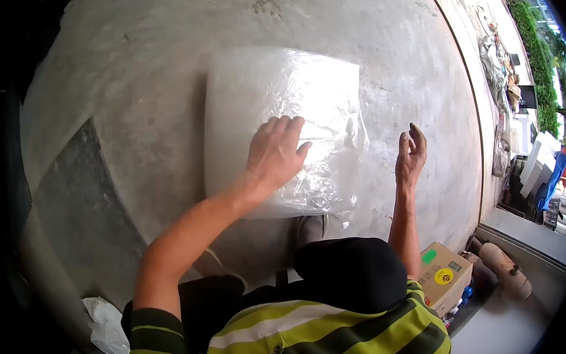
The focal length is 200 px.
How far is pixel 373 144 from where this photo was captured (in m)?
0.634

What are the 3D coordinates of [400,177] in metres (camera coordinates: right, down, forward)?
(0.253, 0.002, 0.374)

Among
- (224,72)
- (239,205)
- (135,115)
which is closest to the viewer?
(239,205)

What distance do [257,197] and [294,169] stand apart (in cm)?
7.9

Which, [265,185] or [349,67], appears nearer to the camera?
[265,185]

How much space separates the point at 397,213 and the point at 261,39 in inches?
24.27

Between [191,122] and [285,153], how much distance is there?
1.177 ft

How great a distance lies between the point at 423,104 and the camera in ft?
2.083

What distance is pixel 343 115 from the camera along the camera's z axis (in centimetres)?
50.0

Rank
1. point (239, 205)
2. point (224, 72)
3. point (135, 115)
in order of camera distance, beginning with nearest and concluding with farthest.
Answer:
point (239, 205) < point (224, 72) < point (135, 115)

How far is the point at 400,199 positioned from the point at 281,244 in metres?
0.412

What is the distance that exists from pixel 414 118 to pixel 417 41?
1.257 ft

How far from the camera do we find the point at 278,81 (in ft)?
1.387

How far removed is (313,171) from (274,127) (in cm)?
18.2

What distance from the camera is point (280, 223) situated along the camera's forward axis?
1.992ft

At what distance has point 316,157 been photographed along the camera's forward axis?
0.475 meters

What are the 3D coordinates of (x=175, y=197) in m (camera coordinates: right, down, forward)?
(-0.338, 0.068, 0.553)

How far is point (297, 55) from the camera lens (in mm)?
426

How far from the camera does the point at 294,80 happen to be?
1.415 ft

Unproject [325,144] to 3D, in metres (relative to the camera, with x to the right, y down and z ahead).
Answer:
(0.108, -0.083, 0.490)

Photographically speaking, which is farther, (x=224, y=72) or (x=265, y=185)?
(x=224, y=72)

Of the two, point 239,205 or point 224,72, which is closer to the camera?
point 239,205

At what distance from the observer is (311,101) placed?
45.5 centimetres
